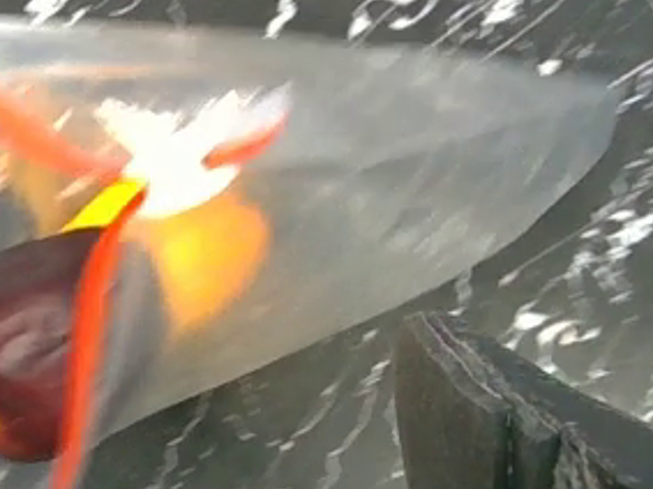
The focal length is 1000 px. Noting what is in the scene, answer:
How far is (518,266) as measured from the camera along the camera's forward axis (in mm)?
438

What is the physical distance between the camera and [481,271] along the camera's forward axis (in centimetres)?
44.0

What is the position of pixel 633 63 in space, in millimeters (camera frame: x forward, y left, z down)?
(460, -133, -80)

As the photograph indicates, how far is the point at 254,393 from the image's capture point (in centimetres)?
43.9

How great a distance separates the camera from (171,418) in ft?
1.440

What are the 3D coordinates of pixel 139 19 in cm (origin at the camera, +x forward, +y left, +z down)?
(50.8, 9.7, -11.7)

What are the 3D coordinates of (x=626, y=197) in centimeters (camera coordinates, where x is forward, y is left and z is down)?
(44.1, -12.4, -2.0)

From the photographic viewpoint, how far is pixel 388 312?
439 mm

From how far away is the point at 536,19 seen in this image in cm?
47.3

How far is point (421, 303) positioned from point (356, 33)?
0.451ft

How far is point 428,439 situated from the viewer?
0.432 feet

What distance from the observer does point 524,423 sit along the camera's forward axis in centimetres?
10.0

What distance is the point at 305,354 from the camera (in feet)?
1.444
